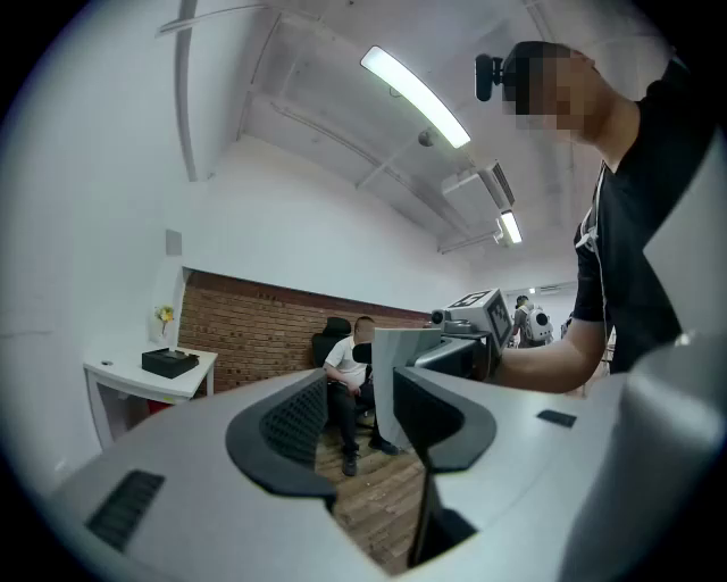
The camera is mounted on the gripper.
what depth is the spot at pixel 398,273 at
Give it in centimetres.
255.0 cm.
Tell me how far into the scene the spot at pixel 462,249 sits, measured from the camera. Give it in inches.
149.6 in.
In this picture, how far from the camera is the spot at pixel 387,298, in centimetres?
236.0 cm.
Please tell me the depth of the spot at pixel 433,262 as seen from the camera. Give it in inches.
127.1 in.
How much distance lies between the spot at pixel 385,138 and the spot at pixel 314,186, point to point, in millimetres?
1064 mm.
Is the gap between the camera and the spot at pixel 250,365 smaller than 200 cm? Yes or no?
Yes.
